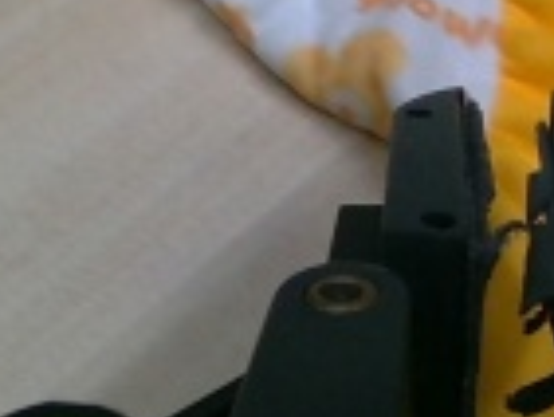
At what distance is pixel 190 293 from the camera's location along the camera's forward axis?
124 millimetres

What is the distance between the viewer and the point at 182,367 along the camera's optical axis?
4.70 inches

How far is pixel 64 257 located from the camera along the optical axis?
126 mm

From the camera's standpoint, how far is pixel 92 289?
0.12 metres

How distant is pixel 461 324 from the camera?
0.249 ft

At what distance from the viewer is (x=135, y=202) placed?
130 mm

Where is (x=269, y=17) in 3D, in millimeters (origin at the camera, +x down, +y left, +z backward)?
(-31, 1, -138)

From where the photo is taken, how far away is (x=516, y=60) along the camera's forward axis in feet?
0.39

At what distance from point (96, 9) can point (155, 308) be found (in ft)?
0.17

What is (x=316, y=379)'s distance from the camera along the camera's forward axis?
6.2 centimetres

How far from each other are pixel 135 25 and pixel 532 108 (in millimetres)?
66

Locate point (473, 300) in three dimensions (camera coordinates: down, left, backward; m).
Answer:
(0.008, -0.018, -0.076)

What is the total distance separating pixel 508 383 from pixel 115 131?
0.07 meters

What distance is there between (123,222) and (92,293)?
11mm

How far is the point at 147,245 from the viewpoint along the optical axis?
127 mm

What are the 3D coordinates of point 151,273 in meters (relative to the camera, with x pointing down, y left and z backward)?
(0.009, 0.017, -0.125)

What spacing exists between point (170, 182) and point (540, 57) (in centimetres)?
5.8
